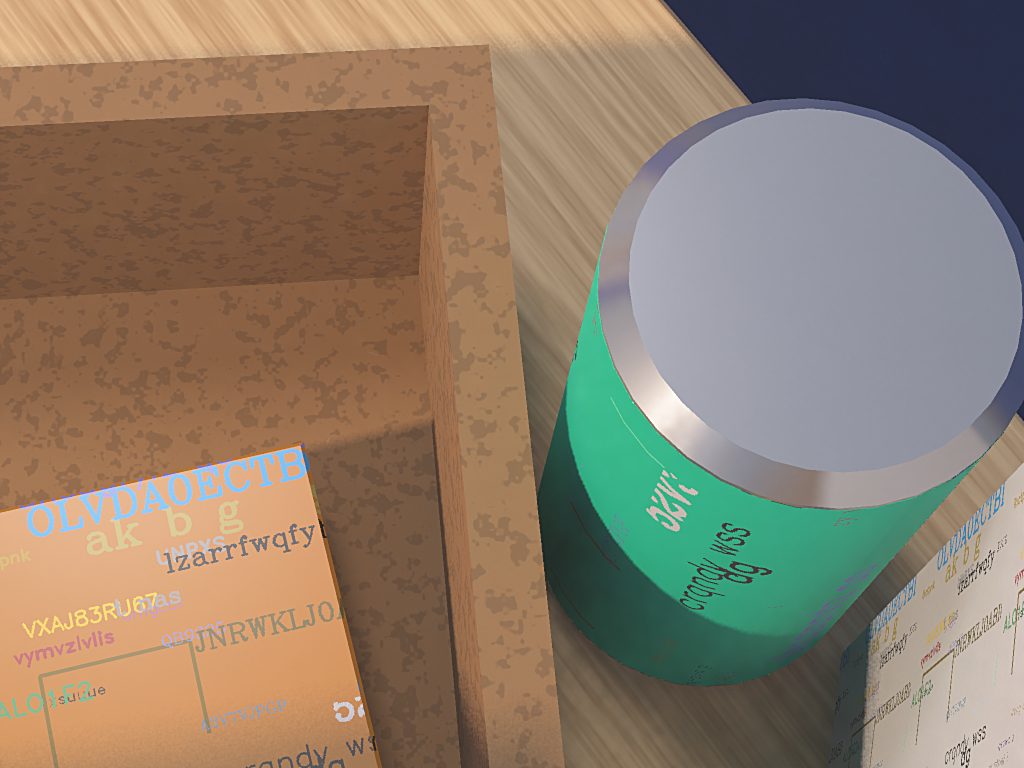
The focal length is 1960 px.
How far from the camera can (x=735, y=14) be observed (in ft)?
3.594

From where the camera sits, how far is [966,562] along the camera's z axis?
30.4 cm

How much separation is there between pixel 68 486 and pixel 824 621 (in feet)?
0.495

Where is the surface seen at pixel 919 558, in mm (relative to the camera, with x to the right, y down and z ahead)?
(83, 36, 400)

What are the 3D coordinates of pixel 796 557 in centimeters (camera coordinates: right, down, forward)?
(4.3, 2.7, 29.9)

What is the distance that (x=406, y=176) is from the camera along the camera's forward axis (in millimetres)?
369

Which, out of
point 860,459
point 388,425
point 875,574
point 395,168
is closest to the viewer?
point 860,459

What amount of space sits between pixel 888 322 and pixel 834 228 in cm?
1.6

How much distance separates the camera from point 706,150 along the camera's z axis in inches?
11.49

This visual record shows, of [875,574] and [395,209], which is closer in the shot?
[875,574]

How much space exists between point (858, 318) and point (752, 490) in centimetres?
3.0

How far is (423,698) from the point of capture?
379 millimetres

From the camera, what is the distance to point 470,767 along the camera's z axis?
34.7 cm

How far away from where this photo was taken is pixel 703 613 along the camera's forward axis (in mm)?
335

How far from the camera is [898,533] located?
30.1 centimetres

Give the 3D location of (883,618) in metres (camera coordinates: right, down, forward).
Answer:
(0.068, 0.043, 0.357)

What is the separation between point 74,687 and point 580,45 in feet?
0.604

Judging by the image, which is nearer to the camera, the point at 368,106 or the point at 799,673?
the point at 368,106

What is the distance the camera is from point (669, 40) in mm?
440

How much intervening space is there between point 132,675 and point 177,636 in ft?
0.034

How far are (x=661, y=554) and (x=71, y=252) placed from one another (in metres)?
0.141

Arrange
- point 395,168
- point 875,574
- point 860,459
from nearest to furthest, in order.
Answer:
point 860,459
point 875,574
point 395,168

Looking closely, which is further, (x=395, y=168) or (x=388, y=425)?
(x=388, y=425)
